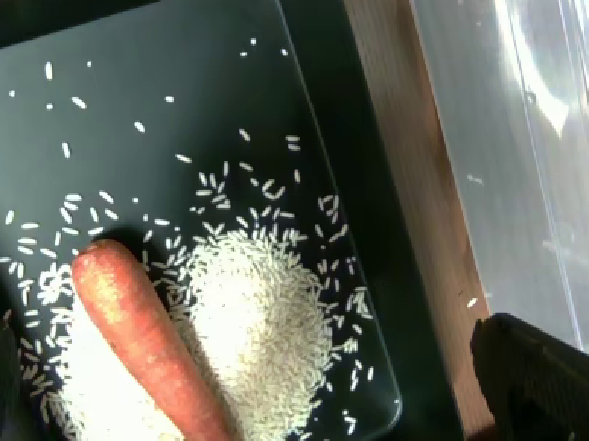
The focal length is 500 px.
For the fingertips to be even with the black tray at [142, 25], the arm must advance 14.9 cm.
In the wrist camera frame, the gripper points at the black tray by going up.
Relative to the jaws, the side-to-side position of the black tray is 4.3 cm left.
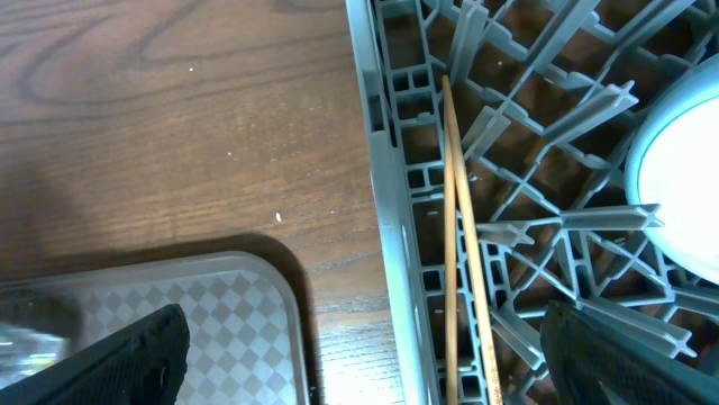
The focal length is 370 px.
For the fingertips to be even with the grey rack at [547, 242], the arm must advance 12.6 cm.
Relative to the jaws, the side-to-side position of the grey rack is 12.0 cm right.
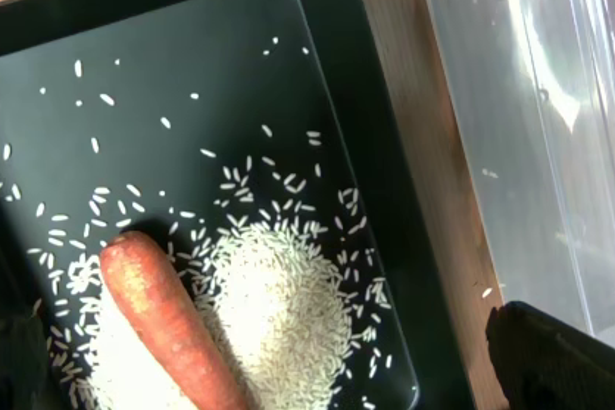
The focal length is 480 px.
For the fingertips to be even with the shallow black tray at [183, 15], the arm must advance 15.2 cm.
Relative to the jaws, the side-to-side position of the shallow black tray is 3.6 cm left.
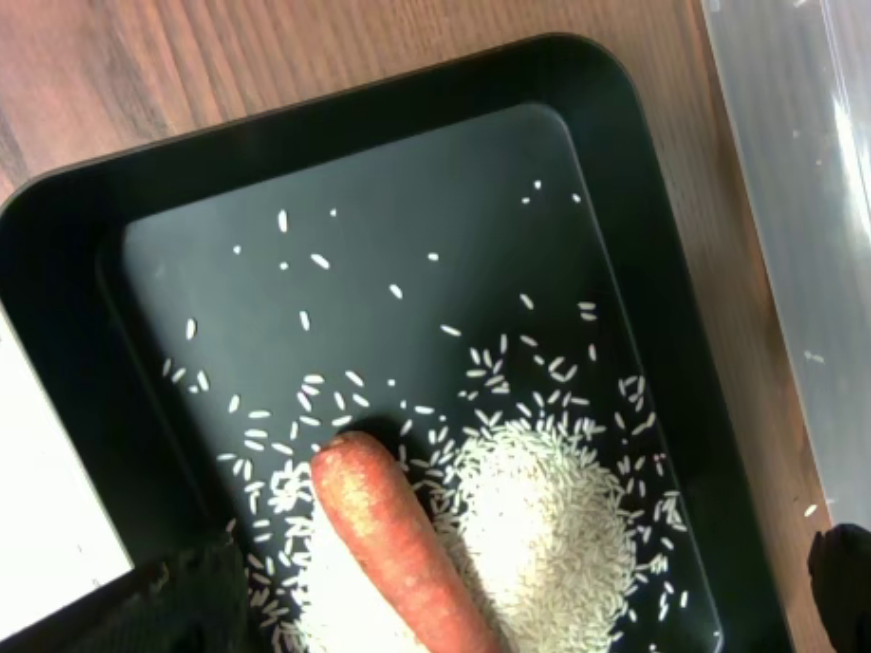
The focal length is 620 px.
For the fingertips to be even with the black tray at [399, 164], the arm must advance 14.9 cm.
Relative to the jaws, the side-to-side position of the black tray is 4.3 cm left.
